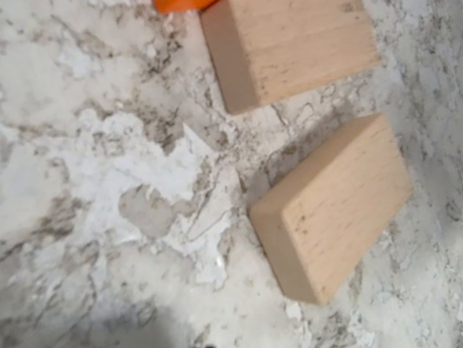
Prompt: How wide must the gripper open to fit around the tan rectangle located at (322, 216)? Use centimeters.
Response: About 3.3 cm.

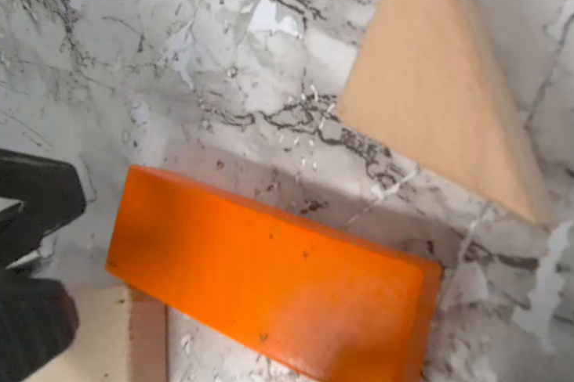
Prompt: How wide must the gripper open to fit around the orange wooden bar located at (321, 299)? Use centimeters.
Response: About 2.8 cm.

